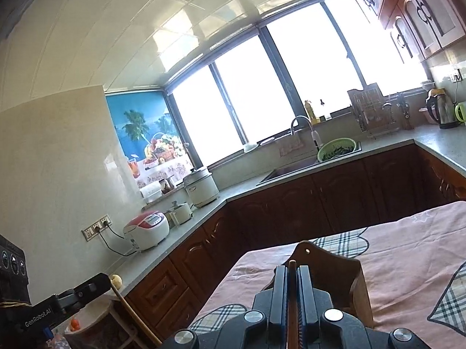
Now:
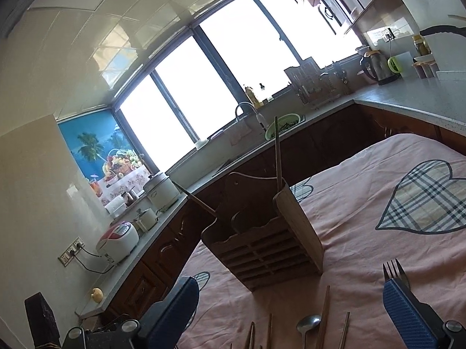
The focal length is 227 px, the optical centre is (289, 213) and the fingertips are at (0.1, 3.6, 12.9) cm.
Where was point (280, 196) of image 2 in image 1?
[357, 285]
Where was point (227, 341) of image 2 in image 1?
out of view
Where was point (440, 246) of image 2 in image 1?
out of view
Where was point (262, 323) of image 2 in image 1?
out of view
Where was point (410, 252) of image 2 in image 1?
out of view
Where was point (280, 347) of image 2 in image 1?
out of view
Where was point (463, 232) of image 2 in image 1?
out of view
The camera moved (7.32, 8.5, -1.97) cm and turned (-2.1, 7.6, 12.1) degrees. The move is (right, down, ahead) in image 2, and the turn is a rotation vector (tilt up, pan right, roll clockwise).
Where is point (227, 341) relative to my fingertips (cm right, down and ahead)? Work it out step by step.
Same point in image 1: out of view, so can't triangulate
Estimated depth ≈ 29.0 cm
Right of the camera ≈ -9.3 cm
Down from the camera ≈ 19.3 cm
From the fingertips = (right, down, depth) - fingertips = (-9.3, 19.3, 29.0) - (0.1, 3.6, 12.9) = (-9.4, 15.7, 16.1) cm
Is that point where the fingertips would close? no
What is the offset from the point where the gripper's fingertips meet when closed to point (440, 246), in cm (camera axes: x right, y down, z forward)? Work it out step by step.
Same point in image 1: out of view, so can't triangulate
Estimated depth ≈ 22.9 cm
Right of the camera ≈ 18.5 cm
Down from the camera ≈ 4.0 cm
From the fingertips = (right, down, depth) - fingertips = (18.5, 4.0, 22.9) - (0.1, 3.6, 12.9) = (18.4, 0.4, 10.0) cm
Is that point where the fingertips would close? no
